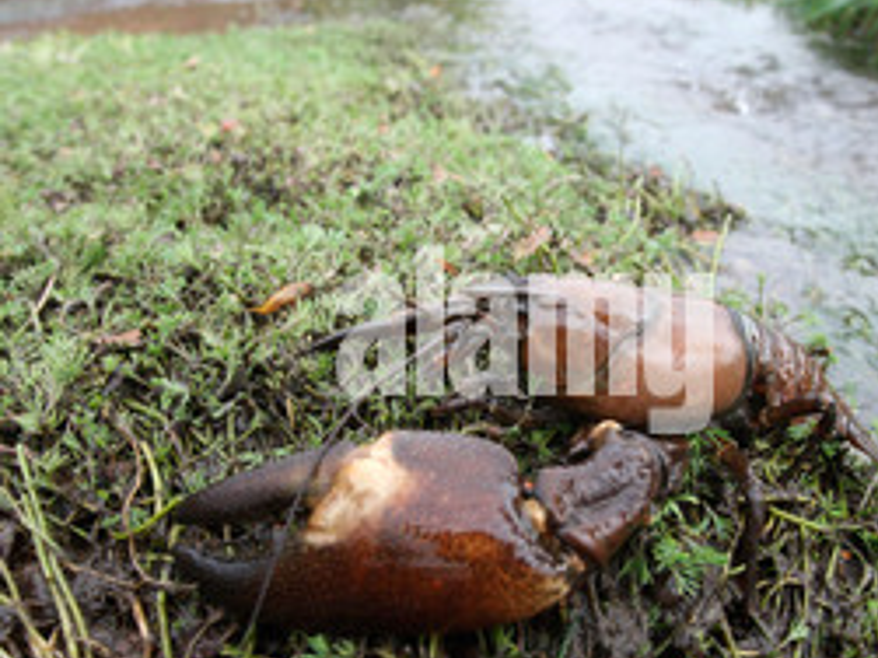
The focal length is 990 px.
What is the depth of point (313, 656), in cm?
18.0
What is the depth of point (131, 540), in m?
0.195
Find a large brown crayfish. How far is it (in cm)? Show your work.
Location: (477, 495)
Edges: (211, 593), (792, 341)
Span in pixels = sqrt((792 - 211)^2 + (593 - 341)^2) = 633 px
Actual span ≈ 11.3 cm
Distance = focal length * actual span / span in pixels = 990 * 11.3 / 633 = 17.7 cm
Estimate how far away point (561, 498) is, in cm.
17.9
